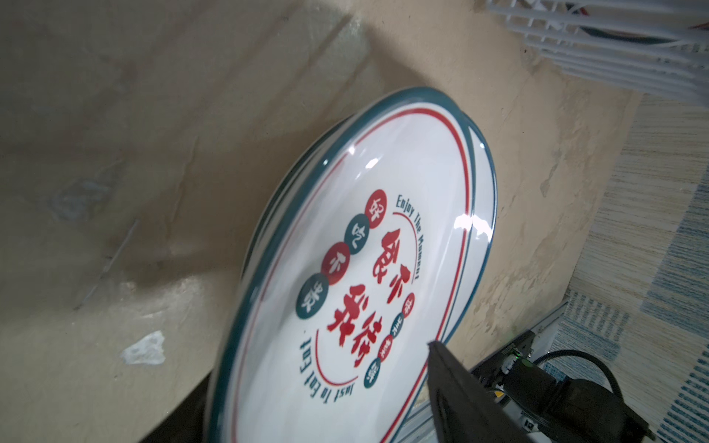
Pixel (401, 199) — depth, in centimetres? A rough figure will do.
15 centimetres.

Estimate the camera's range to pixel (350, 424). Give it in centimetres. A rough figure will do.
16 centimetres.

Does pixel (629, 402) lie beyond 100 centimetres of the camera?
No.

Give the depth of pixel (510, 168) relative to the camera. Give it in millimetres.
257 millimetres.

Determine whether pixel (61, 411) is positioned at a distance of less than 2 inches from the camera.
No.

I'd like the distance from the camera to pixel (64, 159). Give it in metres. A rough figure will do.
0.08 metres.

